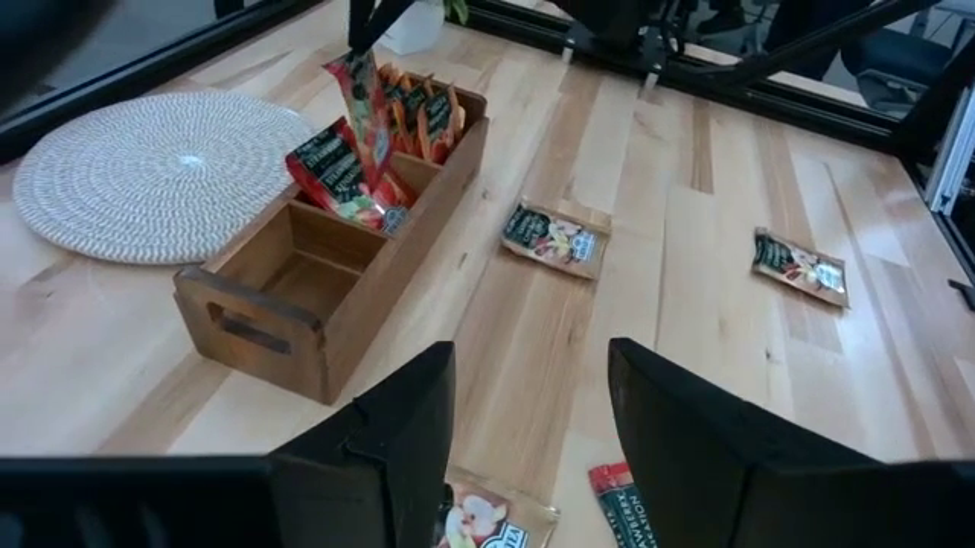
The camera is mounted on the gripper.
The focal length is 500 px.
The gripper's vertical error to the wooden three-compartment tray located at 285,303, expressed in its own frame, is 3.0 centimeters down.
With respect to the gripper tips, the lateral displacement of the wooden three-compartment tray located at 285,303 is 10.1 centimeters left.
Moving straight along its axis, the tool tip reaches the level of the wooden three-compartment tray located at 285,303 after 10.5 centimeters.
